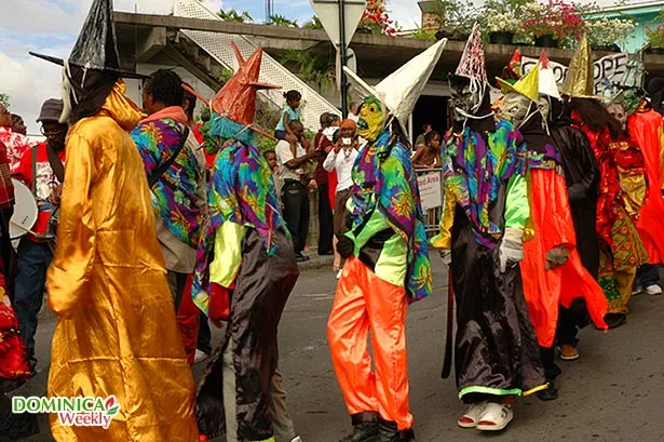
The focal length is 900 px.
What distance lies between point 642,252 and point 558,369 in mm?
2241

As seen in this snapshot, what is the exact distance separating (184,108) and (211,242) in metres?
1.60

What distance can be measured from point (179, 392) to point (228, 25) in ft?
35.9

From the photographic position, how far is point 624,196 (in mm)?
8023

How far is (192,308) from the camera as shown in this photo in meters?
6.06

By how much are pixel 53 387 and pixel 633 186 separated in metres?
5.66

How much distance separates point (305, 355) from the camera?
7176 mm

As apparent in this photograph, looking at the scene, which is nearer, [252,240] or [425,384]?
[252,240]

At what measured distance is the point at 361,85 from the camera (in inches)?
204

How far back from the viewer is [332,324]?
16.7 ft

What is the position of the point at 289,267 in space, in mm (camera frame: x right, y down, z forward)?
(-227, 251, 4852)

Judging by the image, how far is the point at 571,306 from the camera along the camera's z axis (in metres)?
6.29

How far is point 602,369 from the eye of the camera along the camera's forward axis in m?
6.49

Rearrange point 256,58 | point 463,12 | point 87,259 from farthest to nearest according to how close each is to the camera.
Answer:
point 463,12
point 256,58
point 87,259

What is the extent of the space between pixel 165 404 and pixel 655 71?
56.5ft

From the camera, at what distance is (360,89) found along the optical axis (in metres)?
5.23

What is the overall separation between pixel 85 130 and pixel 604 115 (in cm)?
461

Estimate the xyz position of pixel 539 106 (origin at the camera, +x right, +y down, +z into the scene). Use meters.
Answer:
(1.42, -0.78, 6.14)

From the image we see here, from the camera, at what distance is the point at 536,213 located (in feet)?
19.6

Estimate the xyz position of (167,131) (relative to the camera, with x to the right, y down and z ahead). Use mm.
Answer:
(-1003, -548, 5496)

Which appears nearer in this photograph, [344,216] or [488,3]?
[344,216]

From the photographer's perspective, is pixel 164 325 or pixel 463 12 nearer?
pixel 164 325

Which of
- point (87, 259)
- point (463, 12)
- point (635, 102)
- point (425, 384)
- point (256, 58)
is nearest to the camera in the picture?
point (87, 259)
